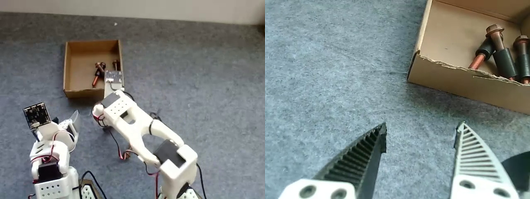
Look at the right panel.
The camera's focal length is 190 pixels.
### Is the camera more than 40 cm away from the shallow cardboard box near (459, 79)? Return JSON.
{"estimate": false}

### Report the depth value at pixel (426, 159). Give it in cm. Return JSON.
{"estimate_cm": 17.4}

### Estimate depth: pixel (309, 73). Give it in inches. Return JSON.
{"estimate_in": 7.9}

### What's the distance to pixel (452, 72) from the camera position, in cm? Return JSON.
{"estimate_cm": 17.2}

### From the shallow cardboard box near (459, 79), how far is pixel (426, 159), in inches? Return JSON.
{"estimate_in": 3.2}

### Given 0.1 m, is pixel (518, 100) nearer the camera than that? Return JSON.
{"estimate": false}

